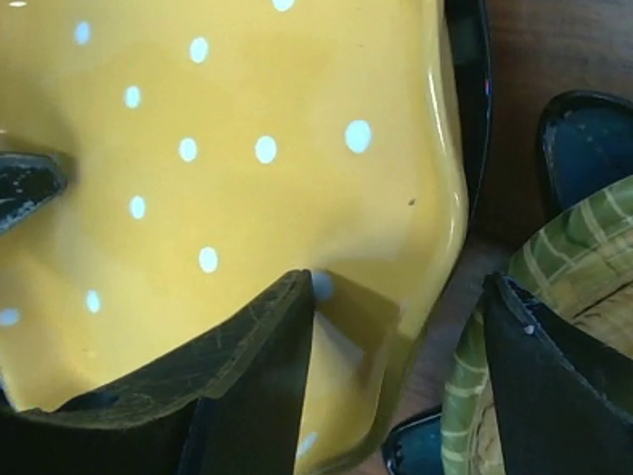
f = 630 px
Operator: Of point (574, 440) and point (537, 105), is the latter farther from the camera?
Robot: yes
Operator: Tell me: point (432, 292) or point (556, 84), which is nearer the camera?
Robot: point (432, 292)
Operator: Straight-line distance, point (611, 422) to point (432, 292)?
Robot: 0.068m
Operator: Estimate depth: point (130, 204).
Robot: 0.198m
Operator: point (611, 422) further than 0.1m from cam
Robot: no
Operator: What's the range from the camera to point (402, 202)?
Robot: 0.135m
